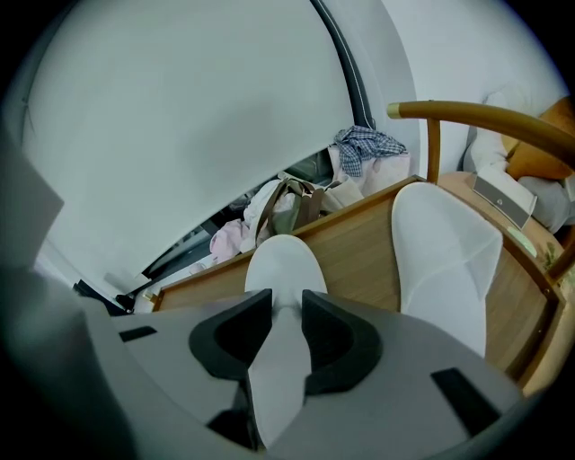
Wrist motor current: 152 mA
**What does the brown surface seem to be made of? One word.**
Wood

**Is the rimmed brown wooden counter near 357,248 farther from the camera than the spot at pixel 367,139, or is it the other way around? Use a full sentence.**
As for the rimmed brown wooden counter near 357,248 and the spot at pixel 367,139, the farther away is the spot at pixel 367,139.

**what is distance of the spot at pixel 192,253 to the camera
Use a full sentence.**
In camera coordinates, the spot at pixel 192,253 has a depth of 854 millimetres.

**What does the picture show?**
A gripper holds a white, slipper-shaped object above a brown wooden surface, with a similar white object lying nearby.

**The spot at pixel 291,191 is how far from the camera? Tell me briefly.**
The spot at pixel 291,191 sits 490 millimetres from the camera.

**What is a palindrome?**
A palindrome is a word or phrase that reads the same forwards and backwards, such as "level".

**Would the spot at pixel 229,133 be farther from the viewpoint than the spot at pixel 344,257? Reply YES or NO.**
YES

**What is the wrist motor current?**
152 mA

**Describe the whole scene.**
A wide-angle view looks past a gripper at a rimmed wooden surface with white, slipper-like items. Behind it is a pile of clothes or fabric, including a blue checked piece, next to a large pale panel. On the right are a curved wooden rail, an orange cushion and a small pale box.

